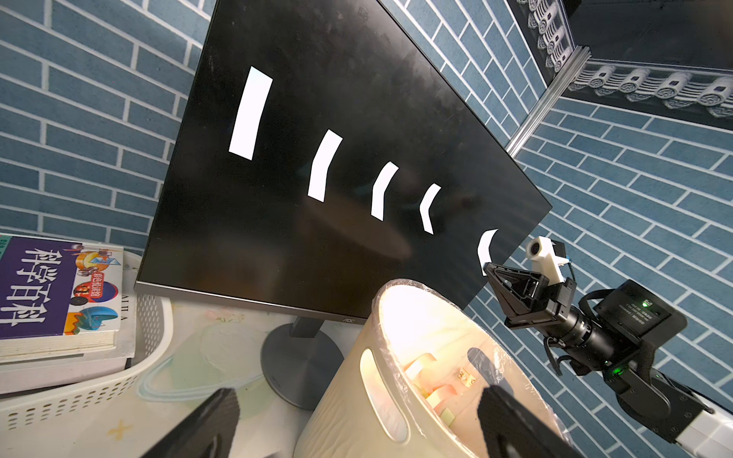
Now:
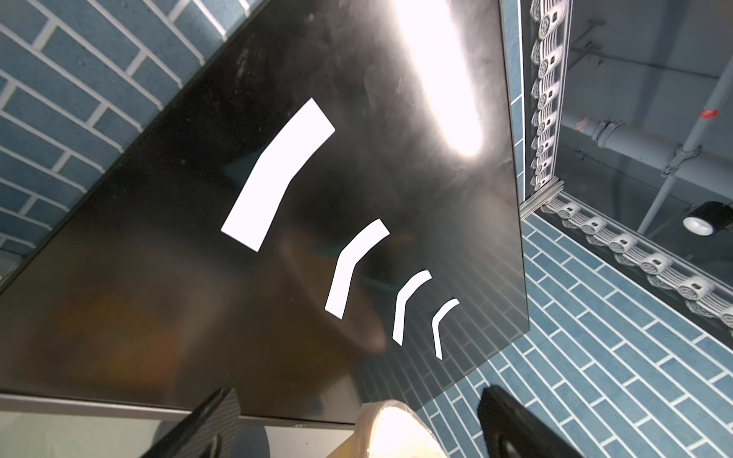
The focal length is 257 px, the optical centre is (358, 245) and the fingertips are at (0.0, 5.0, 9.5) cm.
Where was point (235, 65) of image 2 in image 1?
[209, 66]
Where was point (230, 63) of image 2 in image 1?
[206, 67]
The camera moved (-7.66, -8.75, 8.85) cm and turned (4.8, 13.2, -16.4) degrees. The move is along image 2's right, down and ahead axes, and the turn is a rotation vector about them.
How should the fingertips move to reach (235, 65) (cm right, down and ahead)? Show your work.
In image 1: (209, 66)
Lens distortion: small, but non-square pixels can throw off triangulation
Depth by eye ≈ 10.5 cm
Right of the camera ≈ -5.0 cm
Down from the camera ≈ -6.9 cm
From the fingertips = (right, down, depth) - fingertips = (-5.0, -6.9, 10.5) - (0.0, 5.0, 9.5) = (-5.0, -11.9, 1.0) cm
Between the fingers? no
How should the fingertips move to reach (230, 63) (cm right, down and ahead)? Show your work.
In image 1: (206, 67)
Lens distortion: small, but non-square pixels can throw off triangulation
Depth by eye ≈ 10.5 cm
Right of the camera ≈ -5.2 cm
Down from the camera ≈ -7.0 cm
From the fingertips = (right, down, depth) - fingertips = (-5.2, -7.0, 10.5) - (0.0, 5.0, 9.5) = (-5.2, -12.0, 1.0) cm
Between the fingers? no
